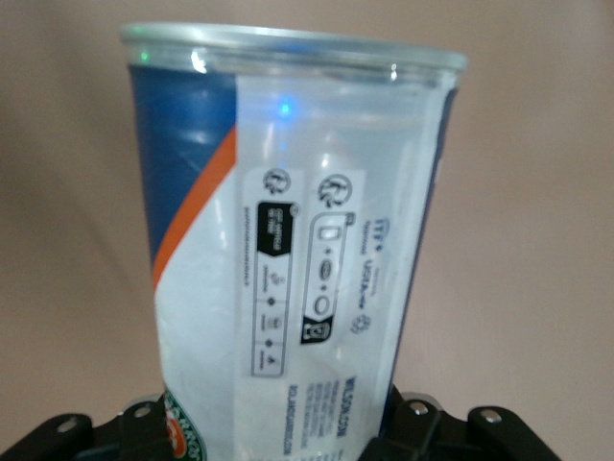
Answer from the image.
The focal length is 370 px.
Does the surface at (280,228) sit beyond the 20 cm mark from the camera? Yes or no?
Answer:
no
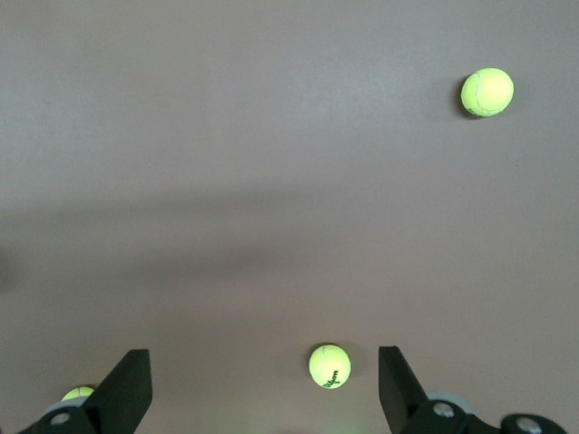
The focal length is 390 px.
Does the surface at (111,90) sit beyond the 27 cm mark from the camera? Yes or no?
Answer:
yes
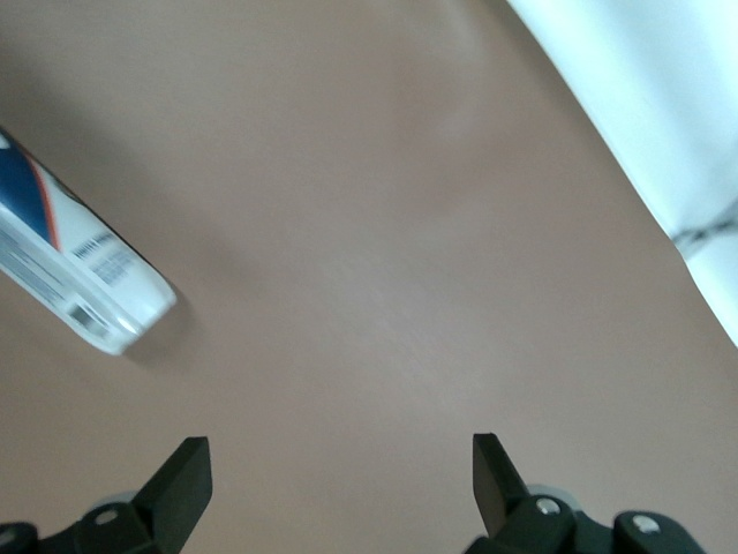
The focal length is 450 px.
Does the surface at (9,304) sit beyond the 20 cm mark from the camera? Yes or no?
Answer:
yes
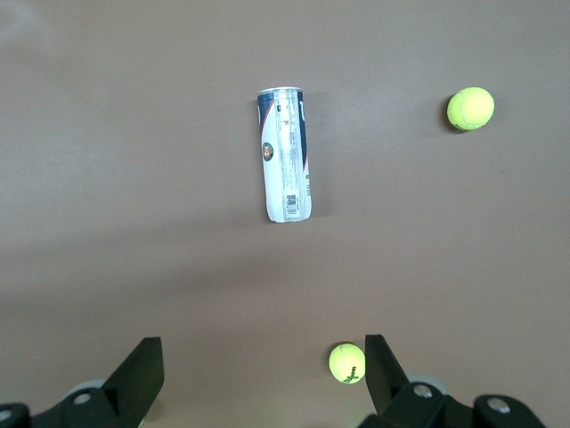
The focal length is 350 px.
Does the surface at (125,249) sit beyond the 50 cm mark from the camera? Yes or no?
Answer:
yes
